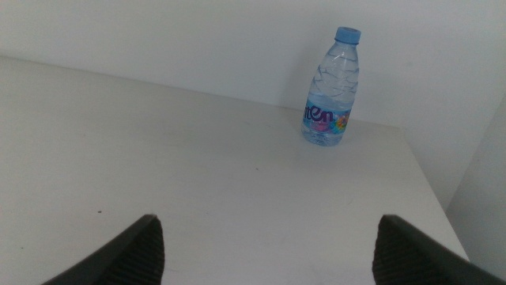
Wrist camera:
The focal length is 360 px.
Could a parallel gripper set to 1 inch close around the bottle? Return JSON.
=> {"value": false}
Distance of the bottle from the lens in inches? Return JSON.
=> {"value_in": 19.6}
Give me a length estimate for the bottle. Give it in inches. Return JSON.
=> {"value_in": 6.6}
